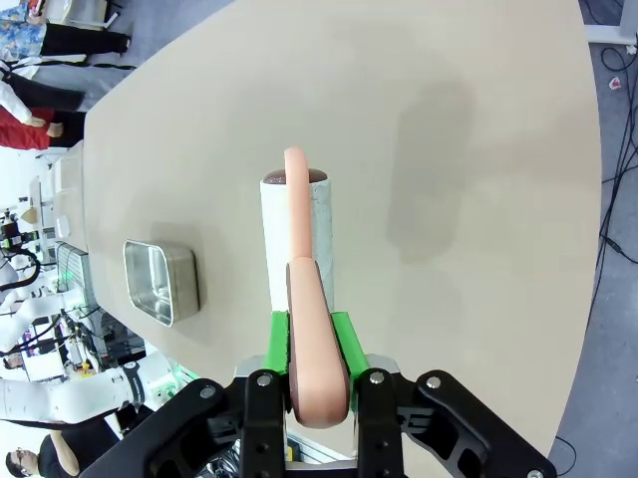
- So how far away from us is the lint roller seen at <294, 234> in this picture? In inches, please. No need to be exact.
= 7
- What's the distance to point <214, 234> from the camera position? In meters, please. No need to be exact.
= 0.50
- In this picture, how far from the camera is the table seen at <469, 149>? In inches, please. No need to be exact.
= 11
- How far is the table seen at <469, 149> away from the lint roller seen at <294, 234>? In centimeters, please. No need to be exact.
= 18
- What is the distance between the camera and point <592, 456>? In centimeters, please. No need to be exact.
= 83
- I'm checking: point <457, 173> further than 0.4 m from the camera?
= no
